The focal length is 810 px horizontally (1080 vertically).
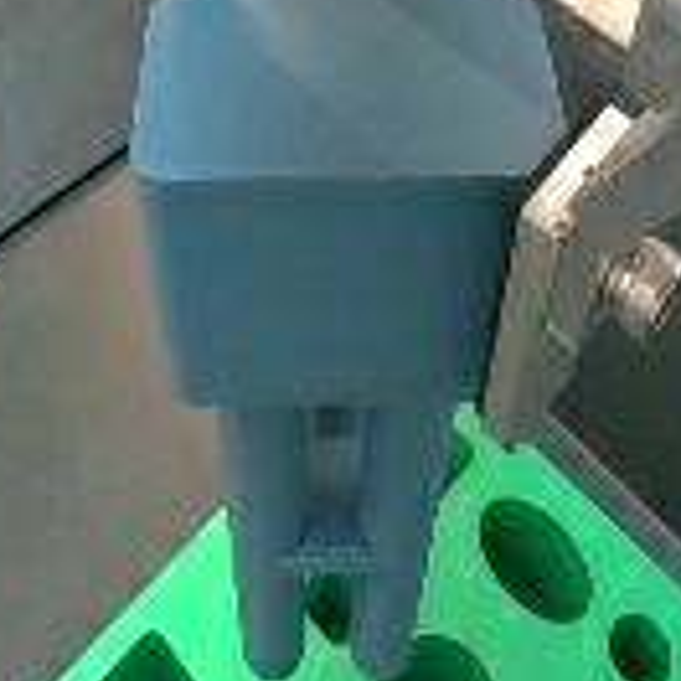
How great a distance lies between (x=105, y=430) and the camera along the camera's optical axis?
1.459 feet

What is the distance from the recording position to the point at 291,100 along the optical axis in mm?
122

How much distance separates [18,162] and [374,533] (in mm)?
415

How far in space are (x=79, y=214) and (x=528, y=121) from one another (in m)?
0.456

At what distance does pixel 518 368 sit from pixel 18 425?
1.249 ft

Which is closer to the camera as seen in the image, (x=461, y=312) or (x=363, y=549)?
(x=461, y=312)

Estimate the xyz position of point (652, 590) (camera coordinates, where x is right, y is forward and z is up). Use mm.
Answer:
(137, 351, -83)

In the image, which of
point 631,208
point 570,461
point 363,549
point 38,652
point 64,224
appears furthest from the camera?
point 64,224

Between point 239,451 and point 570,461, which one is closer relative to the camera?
point 239,451

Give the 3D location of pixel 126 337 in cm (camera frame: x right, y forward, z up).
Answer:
(-12.8, 48.0, 0.1)

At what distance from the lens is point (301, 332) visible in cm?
13.5

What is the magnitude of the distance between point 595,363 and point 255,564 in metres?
0.283

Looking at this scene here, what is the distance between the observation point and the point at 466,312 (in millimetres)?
132

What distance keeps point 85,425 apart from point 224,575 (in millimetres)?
140

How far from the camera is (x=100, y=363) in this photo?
0.469 metres

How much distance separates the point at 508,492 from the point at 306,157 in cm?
27.9

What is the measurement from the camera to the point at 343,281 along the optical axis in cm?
12.8

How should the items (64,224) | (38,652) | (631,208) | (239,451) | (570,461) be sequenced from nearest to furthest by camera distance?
(631,208) < (239,451) < (38,652) < (570,461) < (64,224)

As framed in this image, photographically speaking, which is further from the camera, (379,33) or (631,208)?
(379,33)

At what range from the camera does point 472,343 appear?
136 millimetres

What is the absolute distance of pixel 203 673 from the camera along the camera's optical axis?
326mm

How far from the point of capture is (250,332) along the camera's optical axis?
135 millimetres

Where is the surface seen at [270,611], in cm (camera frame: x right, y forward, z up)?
(-1.8, 19.9, -5.1)
